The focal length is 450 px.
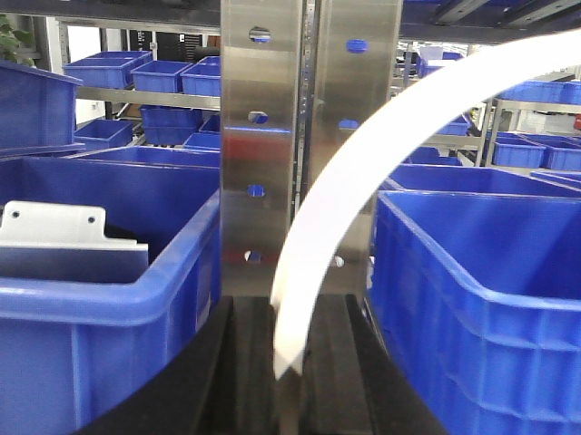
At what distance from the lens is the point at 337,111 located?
27.8 cm

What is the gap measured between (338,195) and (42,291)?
19.3cm

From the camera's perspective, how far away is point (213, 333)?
0.315 ft

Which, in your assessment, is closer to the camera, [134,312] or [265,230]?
[134,312]

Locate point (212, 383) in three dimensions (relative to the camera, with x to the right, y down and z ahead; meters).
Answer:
(-0.012, 0.033, 0.079)

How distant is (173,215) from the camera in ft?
2.43

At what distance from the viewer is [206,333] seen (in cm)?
9.6

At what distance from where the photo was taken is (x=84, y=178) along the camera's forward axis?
74.7 cm

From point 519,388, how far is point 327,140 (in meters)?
0.20

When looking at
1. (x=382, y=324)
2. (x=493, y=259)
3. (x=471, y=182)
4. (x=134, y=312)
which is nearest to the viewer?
(x=134, y=312)

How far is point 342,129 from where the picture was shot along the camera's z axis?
27.9 centimetres

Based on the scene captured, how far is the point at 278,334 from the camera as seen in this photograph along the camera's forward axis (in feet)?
0.32

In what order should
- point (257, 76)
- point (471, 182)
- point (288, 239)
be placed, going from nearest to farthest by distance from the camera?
point (288, 239) < point (257, 76) < point (471, 182)

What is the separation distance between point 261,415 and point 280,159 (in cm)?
21.9

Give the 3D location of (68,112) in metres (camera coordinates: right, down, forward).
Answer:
(-0.421, -0.169, 0.900)

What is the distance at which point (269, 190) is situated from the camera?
0.30m

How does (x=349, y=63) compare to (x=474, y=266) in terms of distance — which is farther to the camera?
(x=474, y=266)

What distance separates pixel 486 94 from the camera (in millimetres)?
101

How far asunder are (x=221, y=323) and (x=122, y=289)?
0.16 m

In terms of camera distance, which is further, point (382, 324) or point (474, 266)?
point (474, 266)

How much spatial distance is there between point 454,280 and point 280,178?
14.2cm

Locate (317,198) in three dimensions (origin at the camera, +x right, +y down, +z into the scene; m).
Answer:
(0.009, 0.000, 0.108)

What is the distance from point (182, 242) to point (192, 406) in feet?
0.69
